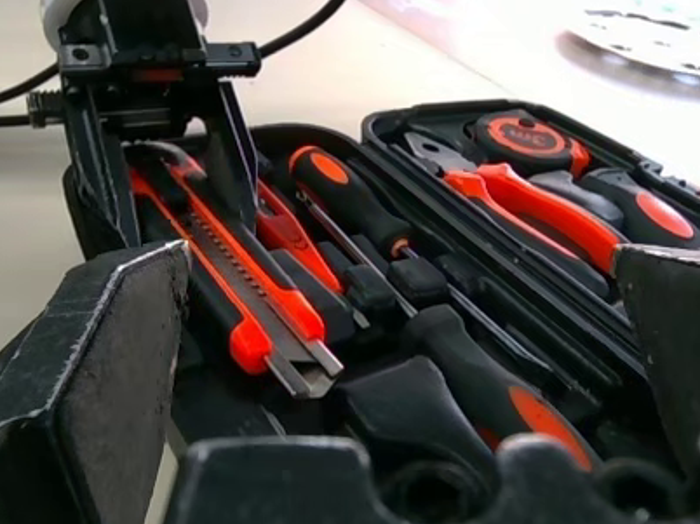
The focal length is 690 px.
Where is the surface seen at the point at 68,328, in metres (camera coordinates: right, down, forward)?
(-0.028, 0.006, 0.068)

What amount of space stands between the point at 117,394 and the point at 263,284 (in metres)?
0.15

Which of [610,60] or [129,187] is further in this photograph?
[610,60]

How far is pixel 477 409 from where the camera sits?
0.19 m

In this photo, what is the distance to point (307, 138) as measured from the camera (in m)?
0.34

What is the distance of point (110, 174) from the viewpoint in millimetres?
232

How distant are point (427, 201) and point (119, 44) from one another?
5.32 inches

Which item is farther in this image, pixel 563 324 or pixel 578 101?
pixel 578 101

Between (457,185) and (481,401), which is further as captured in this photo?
(457,185)

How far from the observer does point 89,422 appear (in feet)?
0.21

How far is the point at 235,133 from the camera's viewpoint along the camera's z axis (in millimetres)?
267

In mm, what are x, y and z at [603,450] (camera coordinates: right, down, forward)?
(77, 57, 209)

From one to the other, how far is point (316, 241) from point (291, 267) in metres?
0.03

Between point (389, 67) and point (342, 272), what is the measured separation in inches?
13.29

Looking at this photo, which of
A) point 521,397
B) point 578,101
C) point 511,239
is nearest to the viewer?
point 521,397

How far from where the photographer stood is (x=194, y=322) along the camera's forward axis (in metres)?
0.22

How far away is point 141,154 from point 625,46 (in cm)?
55.8

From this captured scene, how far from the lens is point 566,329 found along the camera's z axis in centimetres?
23.1

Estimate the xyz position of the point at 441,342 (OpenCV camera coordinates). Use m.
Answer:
(0.028, 0.024, 0.213)

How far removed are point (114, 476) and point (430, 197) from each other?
0.24 m

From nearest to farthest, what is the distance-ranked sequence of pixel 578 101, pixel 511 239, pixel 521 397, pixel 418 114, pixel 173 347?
pixel 173 347 < pixel 521 397 < pixel 511 239 < pixel 418 114 < pixel 578 101

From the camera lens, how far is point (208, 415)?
0.19 m

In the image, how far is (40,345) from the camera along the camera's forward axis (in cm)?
6.5
